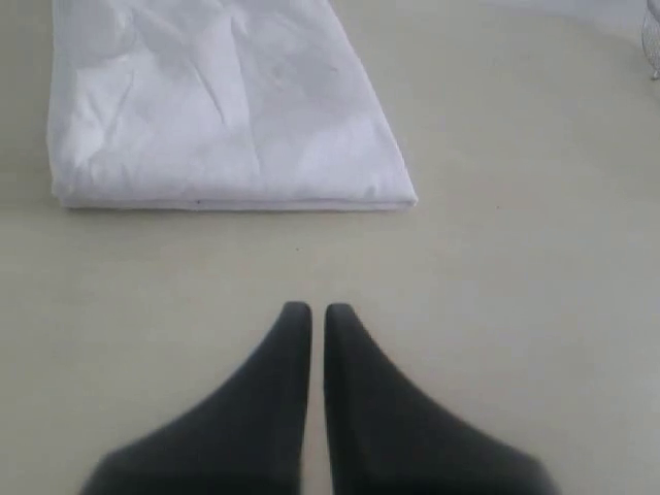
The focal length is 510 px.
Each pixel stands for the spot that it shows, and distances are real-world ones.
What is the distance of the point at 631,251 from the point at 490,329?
171 millimetres

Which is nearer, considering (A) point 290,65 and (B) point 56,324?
(B) point 56,324

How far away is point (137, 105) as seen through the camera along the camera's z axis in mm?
310

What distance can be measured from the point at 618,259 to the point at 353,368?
0.39 m

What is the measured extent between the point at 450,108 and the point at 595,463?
1.011 ft

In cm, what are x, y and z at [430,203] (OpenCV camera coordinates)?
(7.8, -1.6, 38.7)

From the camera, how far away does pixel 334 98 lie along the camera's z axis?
1.275 feet

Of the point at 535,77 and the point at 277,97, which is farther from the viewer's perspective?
the point at 535,77

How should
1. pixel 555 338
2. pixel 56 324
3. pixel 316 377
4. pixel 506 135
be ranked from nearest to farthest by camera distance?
pixel 316 377 → pixel 56 324 → pixel 555 338 → pixel 506 135

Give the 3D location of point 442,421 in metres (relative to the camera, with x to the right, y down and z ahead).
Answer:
(0.015, 0.025, 0.065)

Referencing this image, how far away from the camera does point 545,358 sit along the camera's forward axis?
0.32 m

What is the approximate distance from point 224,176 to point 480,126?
0.873 ft

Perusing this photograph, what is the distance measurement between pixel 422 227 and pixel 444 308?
2.63 inches

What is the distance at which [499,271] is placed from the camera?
1.183 ft

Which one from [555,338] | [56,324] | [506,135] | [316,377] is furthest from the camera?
[506,135]

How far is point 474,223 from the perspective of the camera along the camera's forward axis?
386mm

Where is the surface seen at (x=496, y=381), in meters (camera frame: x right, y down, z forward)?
(0.100, 0.092, 0.303)

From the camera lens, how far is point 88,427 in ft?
0.77

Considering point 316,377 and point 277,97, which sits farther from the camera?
point 277,97

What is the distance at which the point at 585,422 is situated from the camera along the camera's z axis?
301 mm

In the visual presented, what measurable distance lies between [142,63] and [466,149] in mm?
267

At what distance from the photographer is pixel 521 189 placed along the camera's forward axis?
1.401 ft

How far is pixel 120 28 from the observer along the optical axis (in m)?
0.37
